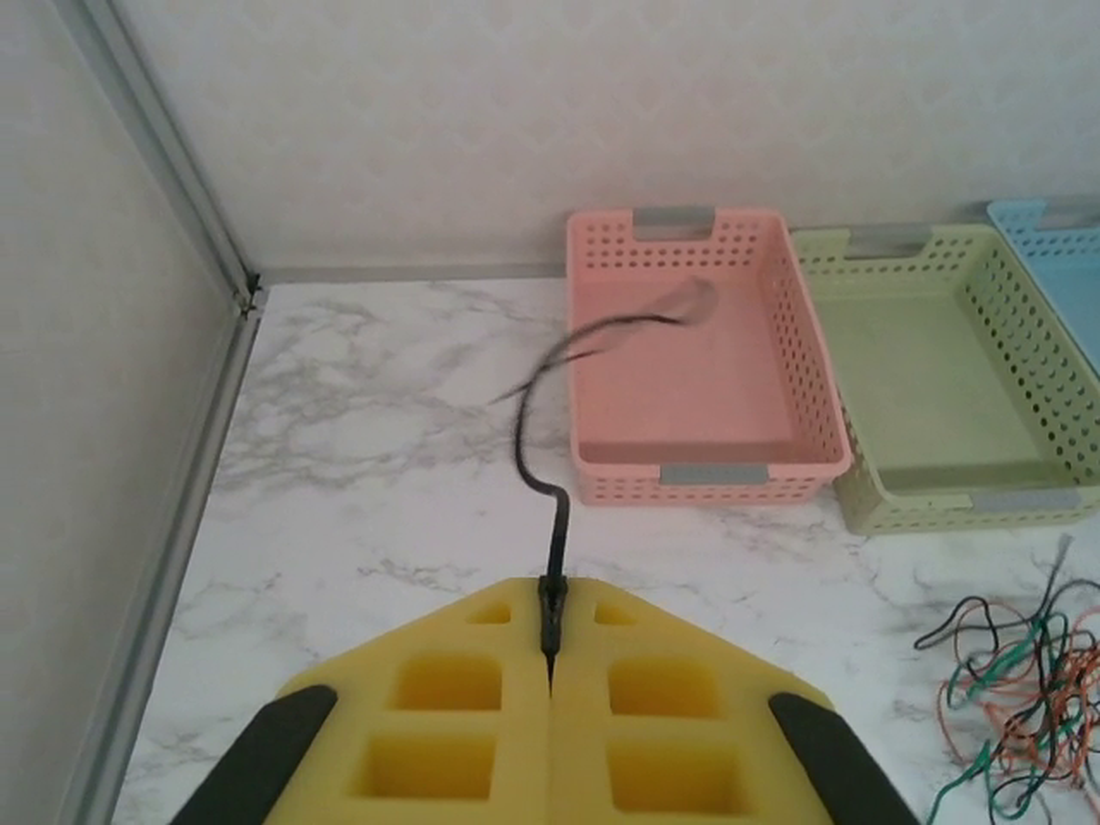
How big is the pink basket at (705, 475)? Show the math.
Actual size ≈ 21.7 cm
Opposite edges: (588, 358), (827, 354)
Size in pixels = sqrt((827 - 588)^2 + (358 - 354)^2) = 239 px
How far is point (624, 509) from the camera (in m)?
0.568
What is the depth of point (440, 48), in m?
0.552
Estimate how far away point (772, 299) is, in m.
0.661
